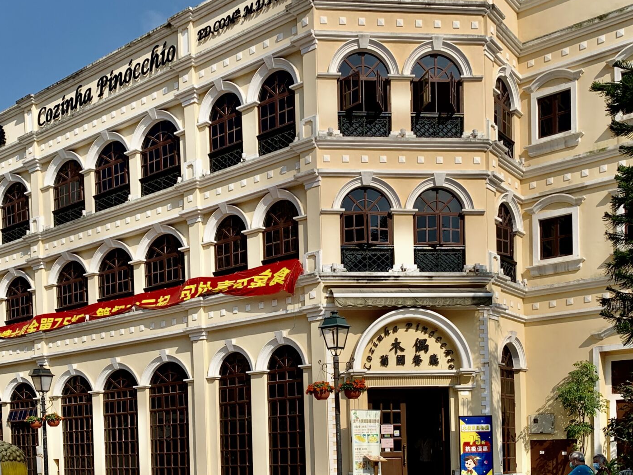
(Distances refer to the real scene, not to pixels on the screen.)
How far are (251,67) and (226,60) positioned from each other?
3.87ft

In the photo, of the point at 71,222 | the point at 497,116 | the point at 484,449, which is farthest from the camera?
the point at 71,222

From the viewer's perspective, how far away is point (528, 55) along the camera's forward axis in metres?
25.8

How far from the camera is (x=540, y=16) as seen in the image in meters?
25.7

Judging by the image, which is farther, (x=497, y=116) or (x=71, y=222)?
(x=71, y=222)

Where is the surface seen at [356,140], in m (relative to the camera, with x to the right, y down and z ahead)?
(1.06, -2.53, 22.56)

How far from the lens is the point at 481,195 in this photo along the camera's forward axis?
2270 centimetres

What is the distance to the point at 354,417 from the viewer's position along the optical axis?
2096 cm

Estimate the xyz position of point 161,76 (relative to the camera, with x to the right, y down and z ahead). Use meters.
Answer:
(-4.94, -5.13, 27.58)

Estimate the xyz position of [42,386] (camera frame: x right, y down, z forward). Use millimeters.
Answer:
(-7269, 3943, 22624)

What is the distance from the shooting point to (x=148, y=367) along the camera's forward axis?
27007 mm

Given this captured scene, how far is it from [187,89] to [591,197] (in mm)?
12467

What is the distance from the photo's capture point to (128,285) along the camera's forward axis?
93.6 ft

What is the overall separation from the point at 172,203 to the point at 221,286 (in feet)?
12.7

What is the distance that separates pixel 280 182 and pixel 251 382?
564cm

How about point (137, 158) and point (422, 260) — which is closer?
point (422, 260)

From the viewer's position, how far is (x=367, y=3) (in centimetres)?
2313

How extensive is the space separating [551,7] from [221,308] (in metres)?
13.1

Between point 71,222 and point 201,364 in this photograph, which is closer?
point 201,364

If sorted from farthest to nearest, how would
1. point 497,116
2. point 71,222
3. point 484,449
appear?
1. point 71,222
2. point 497,116
3. point 484,449

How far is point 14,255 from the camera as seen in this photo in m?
33.2

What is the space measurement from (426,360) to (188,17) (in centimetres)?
1299

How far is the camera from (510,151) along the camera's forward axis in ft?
82.3
